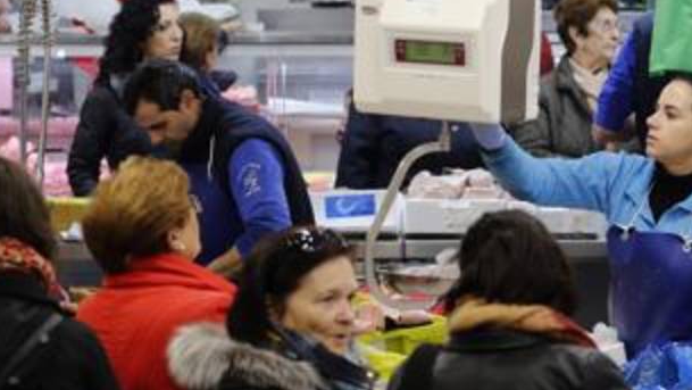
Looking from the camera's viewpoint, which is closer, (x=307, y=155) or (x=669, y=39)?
(x=669, y=39)

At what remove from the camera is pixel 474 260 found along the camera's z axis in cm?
632

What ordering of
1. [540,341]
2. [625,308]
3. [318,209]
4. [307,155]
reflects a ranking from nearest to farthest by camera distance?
[540,341]
[625,308]
[318,209]
[307,155]

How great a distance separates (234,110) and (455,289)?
3727 mm

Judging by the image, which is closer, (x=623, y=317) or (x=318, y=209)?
(x=623, y=317)

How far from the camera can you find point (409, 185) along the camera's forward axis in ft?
41.3

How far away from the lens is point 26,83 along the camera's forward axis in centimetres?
1134

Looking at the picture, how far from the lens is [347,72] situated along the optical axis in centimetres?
1670

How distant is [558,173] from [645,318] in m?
0.42

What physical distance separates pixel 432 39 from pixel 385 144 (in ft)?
18.8

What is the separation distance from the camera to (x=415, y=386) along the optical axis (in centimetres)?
626

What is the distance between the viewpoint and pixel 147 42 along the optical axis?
1255 cm

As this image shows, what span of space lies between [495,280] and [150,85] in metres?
3.91

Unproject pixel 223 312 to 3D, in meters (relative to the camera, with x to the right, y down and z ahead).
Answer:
(-0.24, 0.23, 7.42)

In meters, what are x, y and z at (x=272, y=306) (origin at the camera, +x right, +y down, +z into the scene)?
(-0.14, 0.20, 6.93)

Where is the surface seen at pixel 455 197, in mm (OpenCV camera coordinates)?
(348, 7, 12044)

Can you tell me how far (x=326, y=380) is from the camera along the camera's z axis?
6.81 metres

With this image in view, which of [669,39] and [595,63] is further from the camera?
[595,63]

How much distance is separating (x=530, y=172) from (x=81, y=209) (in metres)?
2.38

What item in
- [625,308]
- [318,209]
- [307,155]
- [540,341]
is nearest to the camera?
[540,341]

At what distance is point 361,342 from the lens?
9.12 metres

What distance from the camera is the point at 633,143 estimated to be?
11.3 meters

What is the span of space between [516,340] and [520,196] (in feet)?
9.78
